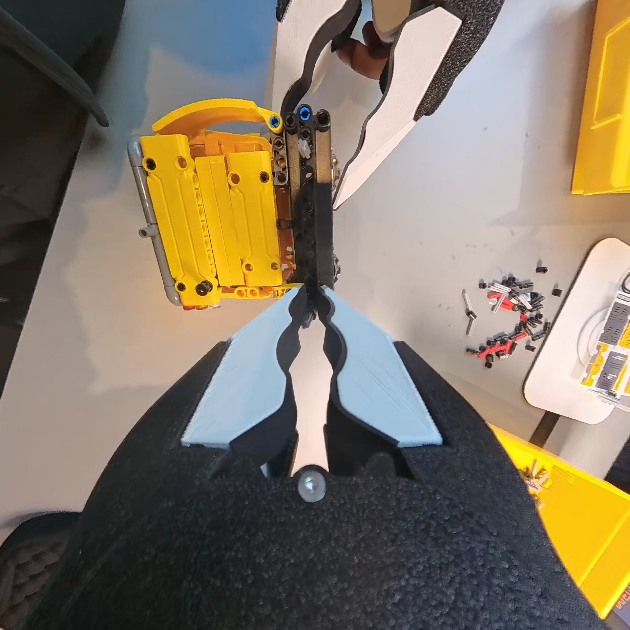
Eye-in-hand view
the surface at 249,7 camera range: 0.211 m.
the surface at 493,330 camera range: 0.317 m.
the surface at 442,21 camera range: 0.125 m.
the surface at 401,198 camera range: 0.265 m.
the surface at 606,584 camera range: 0.301 m.
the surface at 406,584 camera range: 0.040 m.
